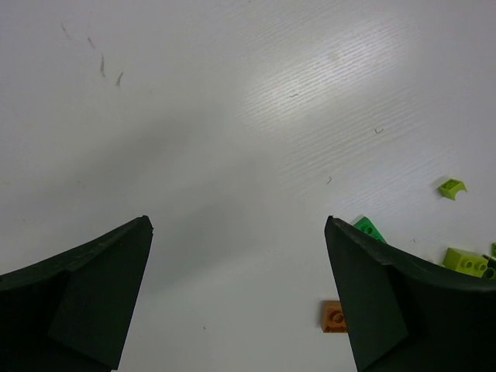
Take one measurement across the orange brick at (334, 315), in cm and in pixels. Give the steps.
Real size ≈ 3.5 cm
Edges: (334, 301), (334, 332)
Size in pixels = 332 − 301 = 31 px
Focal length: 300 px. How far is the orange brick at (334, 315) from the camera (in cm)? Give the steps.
Distance = focal length × real size / size in pixels = 300 × 3.5 / 31 = 33.9 cm
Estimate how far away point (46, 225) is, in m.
0.288
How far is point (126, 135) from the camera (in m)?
0.276
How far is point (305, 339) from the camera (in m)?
0.335
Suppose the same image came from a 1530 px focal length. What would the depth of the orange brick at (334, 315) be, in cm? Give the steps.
Distance = focal length × real size / size in pixels = 1530 × 3.5 / 31 = 172.7 cm
